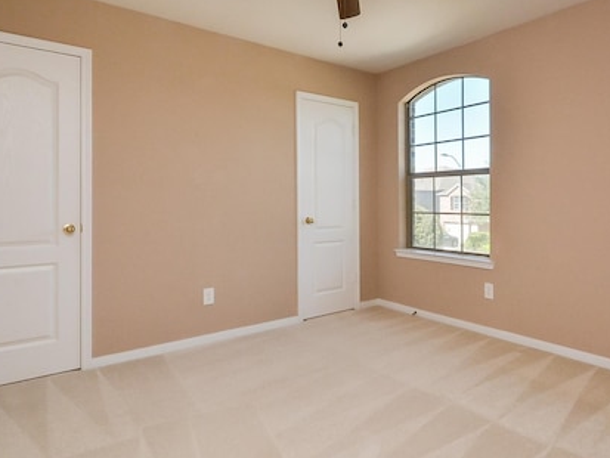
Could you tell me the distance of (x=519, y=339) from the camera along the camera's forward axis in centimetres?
313

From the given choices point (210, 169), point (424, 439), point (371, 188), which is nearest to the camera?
point (424, 439)

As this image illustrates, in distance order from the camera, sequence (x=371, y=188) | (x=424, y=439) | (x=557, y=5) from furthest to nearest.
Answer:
(x=371, y=188), (x=557, y=5), (x=424, y=439)

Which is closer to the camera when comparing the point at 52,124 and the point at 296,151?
the point at 52,124

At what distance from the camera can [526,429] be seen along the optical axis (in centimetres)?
198

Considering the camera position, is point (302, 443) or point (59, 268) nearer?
point (302, 443)

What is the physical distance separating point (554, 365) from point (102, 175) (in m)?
3.42

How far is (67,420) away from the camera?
7.89 ft

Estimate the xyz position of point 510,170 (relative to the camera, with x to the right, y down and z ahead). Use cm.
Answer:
(168, -48, 315)

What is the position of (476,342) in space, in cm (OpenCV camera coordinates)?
(139, 91, 323)

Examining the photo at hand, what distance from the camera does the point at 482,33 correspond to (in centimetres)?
319

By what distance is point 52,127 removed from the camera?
9.63 feet

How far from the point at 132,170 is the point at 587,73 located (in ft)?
10.9

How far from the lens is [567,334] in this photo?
9.27ft

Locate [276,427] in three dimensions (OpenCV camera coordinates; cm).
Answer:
(-13, 100, 218)

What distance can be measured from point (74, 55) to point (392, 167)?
2.86 meters

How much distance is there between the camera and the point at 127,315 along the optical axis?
323 centimetres

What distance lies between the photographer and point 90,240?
308 cm

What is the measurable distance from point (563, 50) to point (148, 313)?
3630 millimetres

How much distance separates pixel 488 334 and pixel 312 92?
2.74 meters

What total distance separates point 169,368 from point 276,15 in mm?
2642

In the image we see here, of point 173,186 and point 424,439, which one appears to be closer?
point 424,439

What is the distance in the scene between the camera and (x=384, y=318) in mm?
3992
